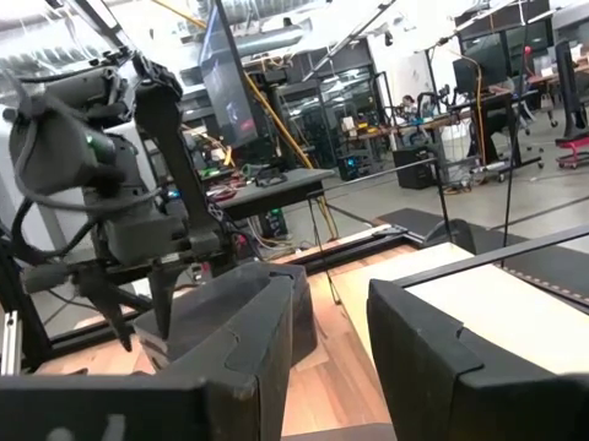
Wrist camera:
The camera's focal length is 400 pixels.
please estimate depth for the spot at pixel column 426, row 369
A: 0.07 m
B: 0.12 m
A
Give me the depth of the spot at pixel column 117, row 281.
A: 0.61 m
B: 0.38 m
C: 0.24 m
B
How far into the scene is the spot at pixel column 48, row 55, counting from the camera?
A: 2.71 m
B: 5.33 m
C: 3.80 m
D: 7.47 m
C
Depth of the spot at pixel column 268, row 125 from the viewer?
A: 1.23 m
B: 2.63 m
A
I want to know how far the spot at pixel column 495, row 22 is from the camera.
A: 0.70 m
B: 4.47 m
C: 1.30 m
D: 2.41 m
B
